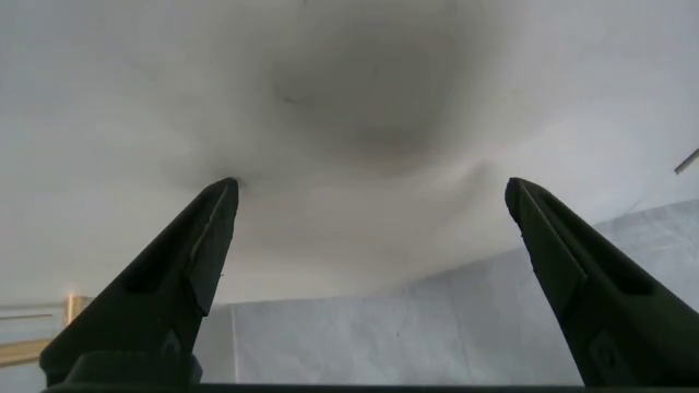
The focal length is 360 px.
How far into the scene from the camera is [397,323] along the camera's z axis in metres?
0.70

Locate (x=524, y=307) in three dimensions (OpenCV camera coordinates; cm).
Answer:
(29.7, 18.7, 59.5)

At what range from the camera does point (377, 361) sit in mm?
703

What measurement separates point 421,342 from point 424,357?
2.7 cm

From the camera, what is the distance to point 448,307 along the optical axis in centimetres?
65.6

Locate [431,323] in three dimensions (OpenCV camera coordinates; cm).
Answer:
(15.8, 23.9, 66.6)

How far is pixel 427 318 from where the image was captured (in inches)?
26.45

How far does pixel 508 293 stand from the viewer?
2.003ft

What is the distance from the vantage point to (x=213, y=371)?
0.79m

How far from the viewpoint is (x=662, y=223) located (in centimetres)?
52.4

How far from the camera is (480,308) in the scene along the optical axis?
2.065ft

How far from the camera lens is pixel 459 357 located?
62.9 centimetres

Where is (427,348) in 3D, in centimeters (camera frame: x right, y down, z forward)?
(14.9, 28.4, 66.1)
